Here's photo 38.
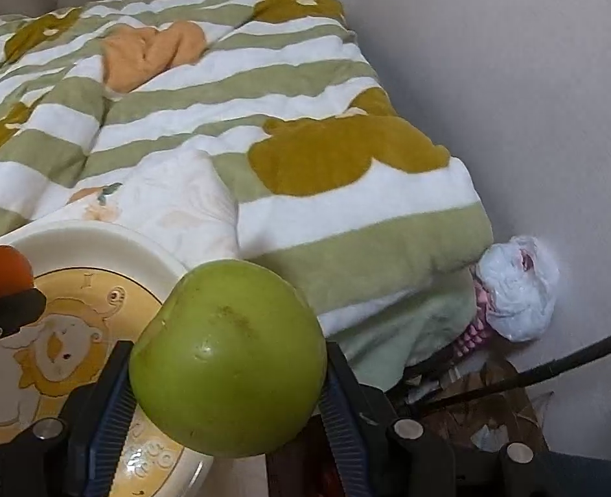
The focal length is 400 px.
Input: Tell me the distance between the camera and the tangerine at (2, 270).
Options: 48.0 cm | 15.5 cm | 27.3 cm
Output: 15.5 cm
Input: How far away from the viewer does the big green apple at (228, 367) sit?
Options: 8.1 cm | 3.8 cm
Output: 8.1 cm
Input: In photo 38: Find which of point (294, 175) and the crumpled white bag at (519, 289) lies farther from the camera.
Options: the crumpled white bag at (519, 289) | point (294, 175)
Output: the crumpled white bag at (519, 289)
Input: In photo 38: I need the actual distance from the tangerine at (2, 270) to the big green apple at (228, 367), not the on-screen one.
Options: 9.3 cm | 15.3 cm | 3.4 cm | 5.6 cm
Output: 15.3 cm
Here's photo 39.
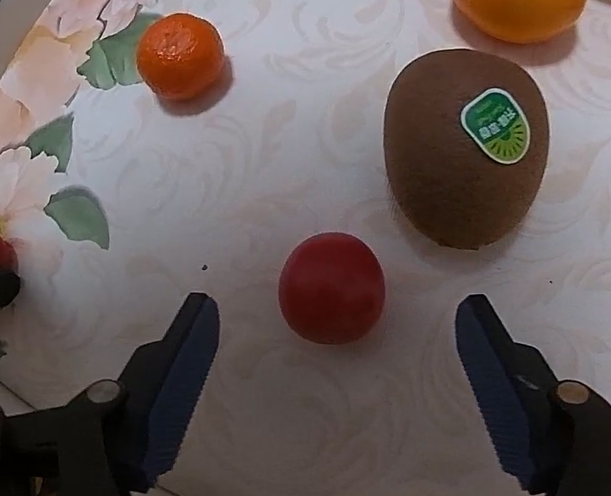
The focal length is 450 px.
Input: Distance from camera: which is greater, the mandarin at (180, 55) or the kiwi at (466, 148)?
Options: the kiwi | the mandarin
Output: the mandarin
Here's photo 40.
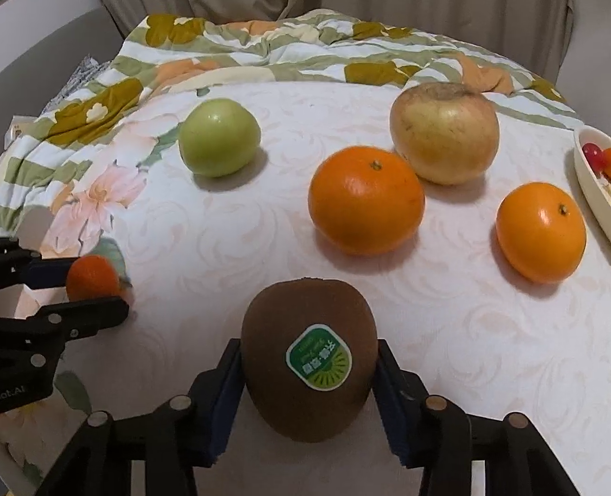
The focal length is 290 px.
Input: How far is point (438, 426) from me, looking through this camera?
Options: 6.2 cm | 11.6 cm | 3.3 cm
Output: 6.2 cm
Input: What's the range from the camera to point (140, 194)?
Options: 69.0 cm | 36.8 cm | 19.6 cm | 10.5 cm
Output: 19.6 cm
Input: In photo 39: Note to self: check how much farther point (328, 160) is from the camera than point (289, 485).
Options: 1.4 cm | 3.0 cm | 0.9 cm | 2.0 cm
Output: 3.0 cm
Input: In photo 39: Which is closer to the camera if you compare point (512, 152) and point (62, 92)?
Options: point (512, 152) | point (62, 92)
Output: point (512, 152)
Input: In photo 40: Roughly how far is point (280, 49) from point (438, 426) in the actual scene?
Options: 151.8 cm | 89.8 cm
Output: 89.8 cm
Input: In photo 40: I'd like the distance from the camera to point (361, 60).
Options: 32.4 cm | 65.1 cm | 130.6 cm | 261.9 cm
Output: 65.1 cm
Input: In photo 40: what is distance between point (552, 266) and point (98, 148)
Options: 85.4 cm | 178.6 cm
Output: 85.4 cm
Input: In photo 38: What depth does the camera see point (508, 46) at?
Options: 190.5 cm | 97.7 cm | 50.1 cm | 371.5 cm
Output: 50.1 cm
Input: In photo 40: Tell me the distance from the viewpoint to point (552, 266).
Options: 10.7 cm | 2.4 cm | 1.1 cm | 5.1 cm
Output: 10.7 cm
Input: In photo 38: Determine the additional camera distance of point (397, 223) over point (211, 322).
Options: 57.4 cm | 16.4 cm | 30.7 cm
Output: 30.7 cm
